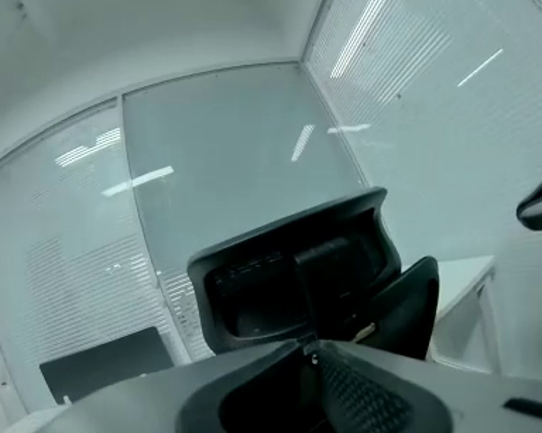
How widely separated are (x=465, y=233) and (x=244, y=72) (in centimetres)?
164.3

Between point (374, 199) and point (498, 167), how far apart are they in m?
0.689

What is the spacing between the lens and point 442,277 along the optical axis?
659mm

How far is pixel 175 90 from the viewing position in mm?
1272

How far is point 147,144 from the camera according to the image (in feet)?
3.758

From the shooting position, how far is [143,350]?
855 millimetres

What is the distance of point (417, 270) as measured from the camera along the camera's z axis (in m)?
0.292

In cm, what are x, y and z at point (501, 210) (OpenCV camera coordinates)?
(82.8, -4.4, 50.9)

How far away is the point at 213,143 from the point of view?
46.93 inches

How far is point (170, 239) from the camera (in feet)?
3.362

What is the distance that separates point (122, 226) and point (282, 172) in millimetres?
894

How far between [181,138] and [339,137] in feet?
3.159

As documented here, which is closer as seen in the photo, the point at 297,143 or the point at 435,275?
the point at 435,275

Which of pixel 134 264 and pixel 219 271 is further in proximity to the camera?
pixel 134 264

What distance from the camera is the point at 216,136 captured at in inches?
47.56

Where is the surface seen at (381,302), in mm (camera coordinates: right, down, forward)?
(151, 119, 252)

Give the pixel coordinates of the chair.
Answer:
(308, 277)
